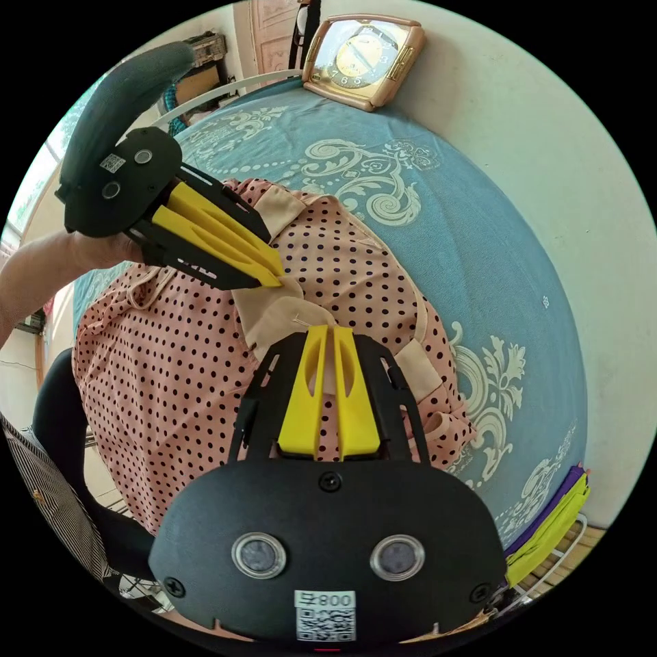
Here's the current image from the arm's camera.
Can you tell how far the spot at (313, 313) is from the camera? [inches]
6.4 inches.
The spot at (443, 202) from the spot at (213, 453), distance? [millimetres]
396 millimetres.
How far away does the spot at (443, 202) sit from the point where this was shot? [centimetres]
19.4 centimetres.
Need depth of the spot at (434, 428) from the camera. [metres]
0.134 metres.
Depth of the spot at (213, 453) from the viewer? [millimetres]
141 millimetres.
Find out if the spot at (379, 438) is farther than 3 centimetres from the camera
Yes.
